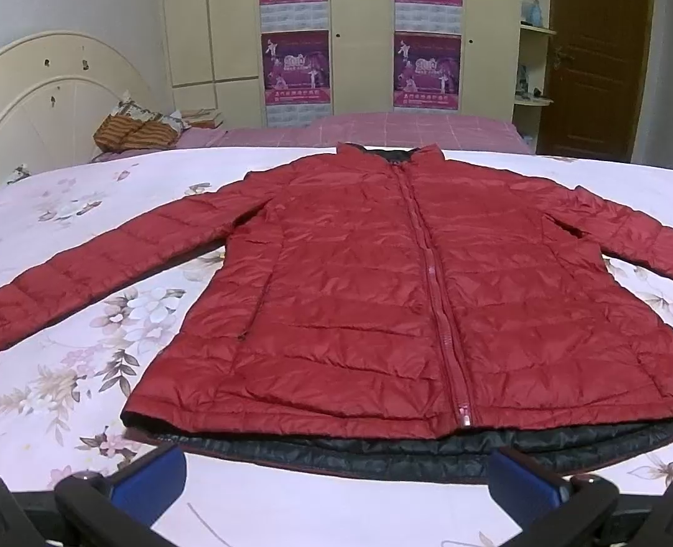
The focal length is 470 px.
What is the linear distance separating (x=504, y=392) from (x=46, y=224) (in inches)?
26.37

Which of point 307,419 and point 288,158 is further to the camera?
point 288,158

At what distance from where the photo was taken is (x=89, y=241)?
493 millimetres

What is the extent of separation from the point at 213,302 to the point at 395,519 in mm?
213

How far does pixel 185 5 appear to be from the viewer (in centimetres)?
226.7

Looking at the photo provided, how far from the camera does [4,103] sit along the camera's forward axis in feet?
3.972

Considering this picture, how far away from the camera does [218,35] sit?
2.380 metres

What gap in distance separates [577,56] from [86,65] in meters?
2.858

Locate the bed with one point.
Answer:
(9, 427)

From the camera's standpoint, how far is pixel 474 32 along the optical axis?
2.295m

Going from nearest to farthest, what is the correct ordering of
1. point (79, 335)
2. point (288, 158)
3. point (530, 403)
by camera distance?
point (530, 403) < point (79, 335) < point (288, 158)

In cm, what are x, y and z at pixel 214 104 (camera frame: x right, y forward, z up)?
(-71.7, 260.0, 102.4)

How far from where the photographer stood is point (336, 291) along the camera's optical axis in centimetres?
34.7

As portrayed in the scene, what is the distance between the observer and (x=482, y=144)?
69.67 inches

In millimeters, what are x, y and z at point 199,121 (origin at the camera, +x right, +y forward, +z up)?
(-778, 2503, 892)

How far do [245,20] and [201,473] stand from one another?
8.708 ft

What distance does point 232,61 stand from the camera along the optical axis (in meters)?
2.468

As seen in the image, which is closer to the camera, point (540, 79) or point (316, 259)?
point (316, 259)

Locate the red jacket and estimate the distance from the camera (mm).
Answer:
(413, 315), 309 mm
